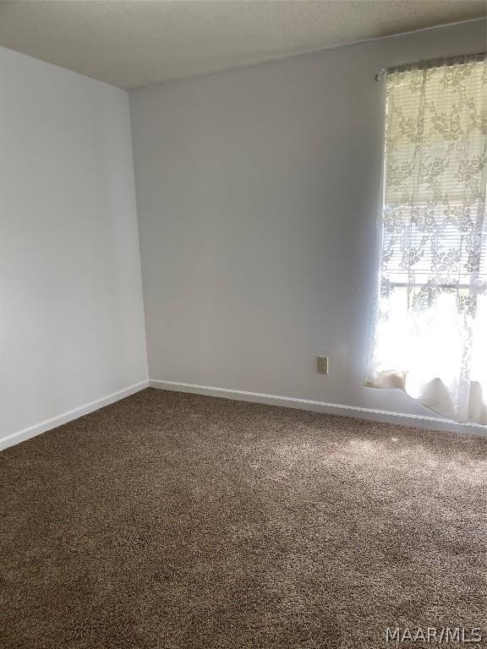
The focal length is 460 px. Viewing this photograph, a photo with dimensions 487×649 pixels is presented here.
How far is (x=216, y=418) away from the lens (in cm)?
314

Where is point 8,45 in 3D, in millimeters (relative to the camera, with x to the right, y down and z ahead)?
(-1305, -1549, 2549)

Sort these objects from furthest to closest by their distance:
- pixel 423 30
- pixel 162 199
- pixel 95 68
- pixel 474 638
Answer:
1. pixel 162 199
2. pixel 95 68
3. pixel 423 30
4. pixel 474 638

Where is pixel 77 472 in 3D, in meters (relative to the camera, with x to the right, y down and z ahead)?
(-0.89, 0.80, 2.46)

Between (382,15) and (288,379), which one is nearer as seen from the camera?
(382,15)

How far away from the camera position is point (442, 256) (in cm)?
254

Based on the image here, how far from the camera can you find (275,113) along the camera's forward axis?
300 centimetres

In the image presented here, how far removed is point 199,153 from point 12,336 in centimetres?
177

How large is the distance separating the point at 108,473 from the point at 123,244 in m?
1.78

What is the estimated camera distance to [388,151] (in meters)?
2.62

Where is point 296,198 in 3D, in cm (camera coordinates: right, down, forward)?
(35, -83, 301)

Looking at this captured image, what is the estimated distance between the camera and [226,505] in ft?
6.99

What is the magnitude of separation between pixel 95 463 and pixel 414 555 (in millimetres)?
1685

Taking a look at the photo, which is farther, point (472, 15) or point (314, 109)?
point (314, 109)

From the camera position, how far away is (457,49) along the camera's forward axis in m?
2.44

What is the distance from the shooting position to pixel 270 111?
9.87ft

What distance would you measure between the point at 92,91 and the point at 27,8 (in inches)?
40.5

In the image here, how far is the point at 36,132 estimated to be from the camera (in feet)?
9.16

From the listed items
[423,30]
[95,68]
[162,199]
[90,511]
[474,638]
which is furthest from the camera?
[162,199]

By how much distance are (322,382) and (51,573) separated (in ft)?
6.55

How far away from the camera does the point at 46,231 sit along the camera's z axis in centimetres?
290

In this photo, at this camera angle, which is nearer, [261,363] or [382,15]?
[382,15]

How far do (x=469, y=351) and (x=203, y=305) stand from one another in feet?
6.07
